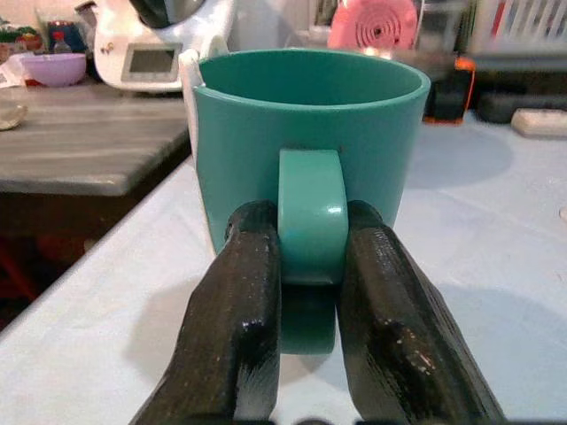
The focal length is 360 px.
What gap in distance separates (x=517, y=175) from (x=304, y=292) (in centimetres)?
32.7

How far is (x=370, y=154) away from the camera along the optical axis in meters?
0.100

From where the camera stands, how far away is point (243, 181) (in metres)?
0.107

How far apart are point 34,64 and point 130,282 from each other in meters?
0.874

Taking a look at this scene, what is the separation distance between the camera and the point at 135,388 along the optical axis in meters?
0.155

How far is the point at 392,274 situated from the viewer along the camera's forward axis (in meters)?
0.064

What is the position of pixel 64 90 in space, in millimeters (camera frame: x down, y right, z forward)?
(-270, -508, 828)

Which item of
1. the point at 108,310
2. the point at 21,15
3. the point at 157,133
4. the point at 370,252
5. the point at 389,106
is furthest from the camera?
the point at 21,15

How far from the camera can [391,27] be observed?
1.733 ft

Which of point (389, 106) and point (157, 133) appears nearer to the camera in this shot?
point (389, 106)

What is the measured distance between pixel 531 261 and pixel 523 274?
0.016 metres

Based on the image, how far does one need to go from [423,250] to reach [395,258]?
18.1 cm

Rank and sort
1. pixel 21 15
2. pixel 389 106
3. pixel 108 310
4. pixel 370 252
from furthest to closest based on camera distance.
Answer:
pixel 21 15, pixel 108 310, pixel 389 106, pixel 370 252

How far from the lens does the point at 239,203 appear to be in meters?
0.113

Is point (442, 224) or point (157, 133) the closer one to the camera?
point (442, 224)

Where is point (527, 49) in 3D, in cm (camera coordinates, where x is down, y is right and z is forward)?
(-23.7, 36.4, 53.9)

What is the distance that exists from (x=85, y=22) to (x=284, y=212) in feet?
3.749

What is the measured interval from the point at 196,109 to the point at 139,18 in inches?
30.89

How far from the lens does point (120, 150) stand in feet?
1.415

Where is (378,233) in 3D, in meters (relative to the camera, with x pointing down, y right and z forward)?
(0.005, 0.019, 0.074)

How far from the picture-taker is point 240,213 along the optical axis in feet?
0.288

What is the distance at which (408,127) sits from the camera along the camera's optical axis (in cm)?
10.6

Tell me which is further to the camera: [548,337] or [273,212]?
[548,337]
